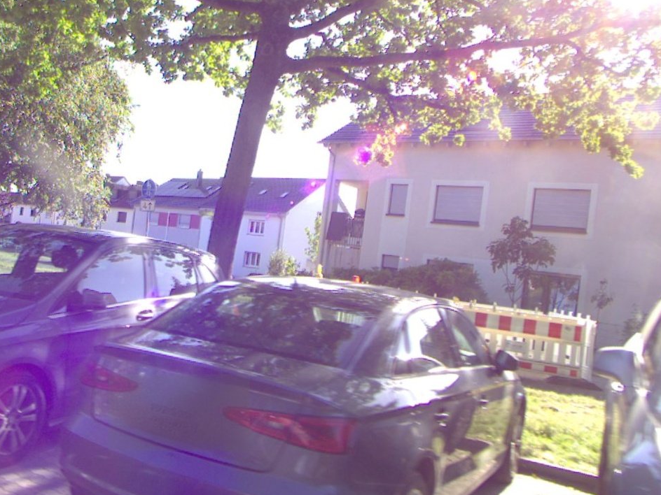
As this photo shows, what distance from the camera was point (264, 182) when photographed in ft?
207

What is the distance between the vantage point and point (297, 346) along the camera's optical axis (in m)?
3.25

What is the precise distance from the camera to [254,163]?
9.82 metres

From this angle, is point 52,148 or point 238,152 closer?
point 238,152

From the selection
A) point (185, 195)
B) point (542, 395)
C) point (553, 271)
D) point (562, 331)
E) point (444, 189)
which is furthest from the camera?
point (185, 195)

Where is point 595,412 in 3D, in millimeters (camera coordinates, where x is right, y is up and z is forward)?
(3332, -2054, 9573)

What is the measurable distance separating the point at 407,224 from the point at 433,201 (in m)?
1.37

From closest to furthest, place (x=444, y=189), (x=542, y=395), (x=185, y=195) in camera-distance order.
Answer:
(x=542, y=395) → (x=444, y=189) → (x=185, y=195)

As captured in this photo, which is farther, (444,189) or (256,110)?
(444,189)

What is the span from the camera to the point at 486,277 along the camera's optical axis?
27.1m

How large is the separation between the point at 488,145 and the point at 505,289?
5234 millimetres

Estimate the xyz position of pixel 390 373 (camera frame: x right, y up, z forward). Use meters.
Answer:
(0.28, -0.58, 3.41)

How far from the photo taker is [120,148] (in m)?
27.3

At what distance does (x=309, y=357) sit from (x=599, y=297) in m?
23.7

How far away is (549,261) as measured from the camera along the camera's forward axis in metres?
24.8

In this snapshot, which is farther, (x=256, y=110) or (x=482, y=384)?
(x=256, y=110)

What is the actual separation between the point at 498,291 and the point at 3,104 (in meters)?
19.0

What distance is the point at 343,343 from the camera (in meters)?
3.34

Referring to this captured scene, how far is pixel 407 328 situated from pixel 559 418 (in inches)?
222

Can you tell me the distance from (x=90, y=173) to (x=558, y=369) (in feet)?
73.5

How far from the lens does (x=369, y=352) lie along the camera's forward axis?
3.30 meters

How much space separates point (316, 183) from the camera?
59.8m

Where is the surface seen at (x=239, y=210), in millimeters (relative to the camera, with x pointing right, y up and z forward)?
(-1304, 507, 9751)
